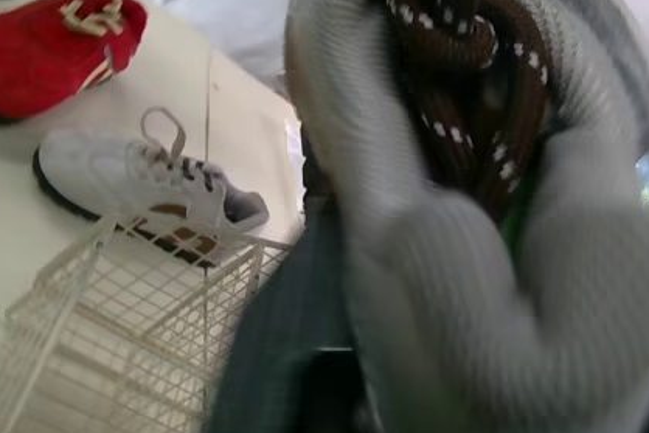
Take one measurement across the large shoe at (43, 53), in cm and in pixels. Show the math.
Real size ≈ 7.0 cm
Edge pixels: (28, 4), (59, 103)
Size in the image = √((59 − 28)² + (103 − 4)²) = 104 px
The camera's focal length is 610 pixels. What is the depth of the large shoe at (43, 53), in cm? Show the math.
Distance from the camera = focal length × real size ÷ size in the image = 610 × 7.0 ÷ 104 = 41.1 cm
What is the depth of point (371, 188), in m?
0.065
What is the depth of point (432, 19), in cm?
6.9
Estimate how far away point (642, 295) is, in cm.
6.4
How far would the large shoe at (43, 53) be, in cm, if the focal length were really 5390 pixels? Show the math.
Distance from the camera = focal length × real size ÷ size in the image = 5390 × 7.0 ÷ 104 = 362.8 cm
